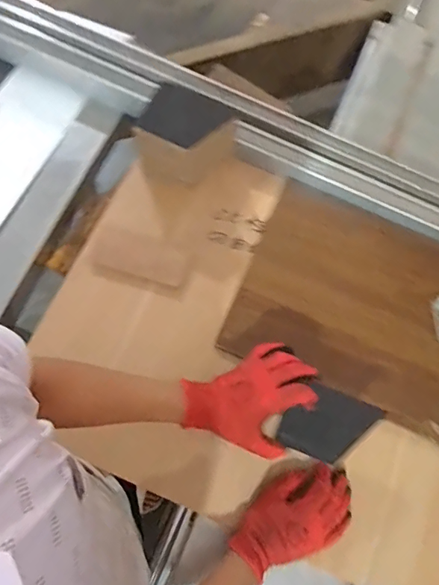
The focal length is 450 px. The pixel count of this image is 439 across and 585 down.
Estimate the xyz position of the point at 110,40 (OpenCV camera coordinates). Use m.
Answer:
(-0.189, -0.436, 0.772)

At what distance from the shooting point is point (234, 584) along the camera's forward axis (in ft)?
1.681

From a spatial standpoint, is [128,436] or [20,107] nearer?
[128,436]

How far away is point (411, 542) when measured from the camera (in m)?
0.624

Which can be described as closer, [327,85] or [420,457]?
[420,457]

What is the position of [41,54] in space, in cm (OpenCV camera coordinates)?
(-31.7, -42.4, 79.3)

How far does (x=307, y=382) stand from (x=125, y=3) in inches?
80.42

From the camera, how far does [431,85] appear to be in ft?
2.919

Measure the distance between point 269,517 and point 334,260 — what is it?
0.393 m

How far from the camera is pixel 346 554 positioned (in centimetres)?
61.8

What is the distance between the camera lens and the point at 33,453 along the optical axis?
26.7 cm

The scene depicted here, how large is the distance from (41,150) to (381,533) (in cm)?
82.2

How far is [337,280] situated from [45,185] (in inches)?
19.97

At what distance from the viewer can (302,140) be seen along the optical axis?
74.3cm

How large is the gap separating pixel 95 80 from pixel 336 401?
2.180 feet

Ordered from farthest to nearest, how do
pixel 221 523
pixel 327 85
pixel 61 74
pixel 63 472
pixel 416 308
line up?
1. pixel 327 85
2. pixel 61 74
3. pixel 416 308
4. pixel 221 523
5. pixel 63 472

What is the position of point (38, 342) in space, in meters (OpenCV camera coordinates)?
(-0.260, 0.072, 0.640)

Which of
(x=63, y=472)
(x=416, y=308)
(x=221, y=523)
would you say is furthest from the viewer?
(x=416, y=308)

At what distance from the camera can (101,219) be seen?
71.9cm

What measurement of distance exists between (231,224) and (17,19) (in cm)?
51.8

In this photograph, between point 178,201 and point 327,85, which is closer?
point 178,201

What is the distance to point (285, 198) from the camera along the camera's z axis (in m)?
0.762

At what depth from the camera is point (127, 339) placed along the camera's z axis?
26.10 inches
